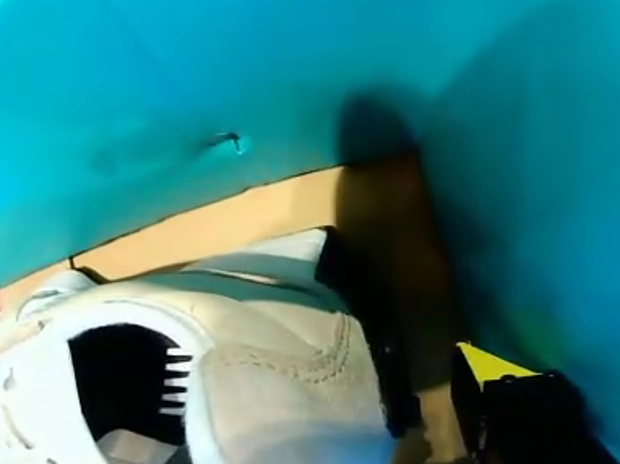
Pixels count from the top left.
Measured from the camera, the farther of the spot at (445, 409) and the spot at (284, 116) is the spot at (445, 409).
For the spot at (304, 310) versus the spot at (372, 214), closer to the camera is the spot at (304, 310).
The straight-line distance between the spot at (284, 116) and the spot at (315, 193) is 60 mm.
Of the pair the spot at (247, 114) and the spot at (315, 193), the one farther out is the spot at (315, 193).
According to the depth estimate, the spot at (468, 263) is 119 mm from the camera.
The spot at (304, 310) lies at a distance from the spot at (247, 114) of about 56 mm.
